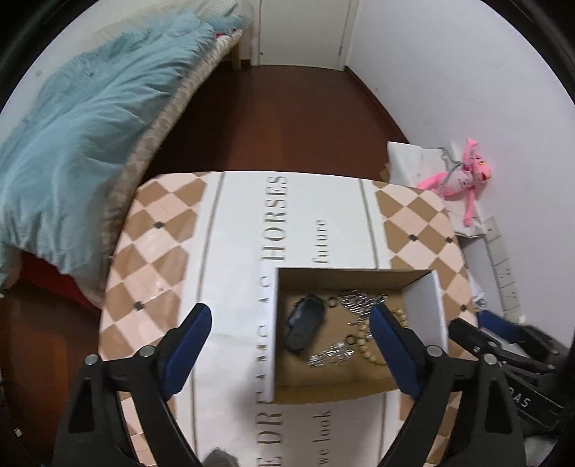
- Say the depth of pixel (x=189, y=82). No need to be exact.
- 557 mm
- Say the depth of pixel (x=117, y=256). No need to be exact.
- 256 mm
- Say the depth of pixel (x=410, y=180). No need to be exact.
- 727 mm
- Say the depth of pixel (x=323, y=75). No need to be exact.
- 1613 mm
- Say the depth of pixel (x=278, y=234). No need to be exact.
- 293 mm
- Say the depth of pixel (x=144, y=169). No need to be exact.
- 406 mm
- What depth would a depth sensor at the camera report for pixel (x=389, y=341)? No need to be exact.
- 88 mm
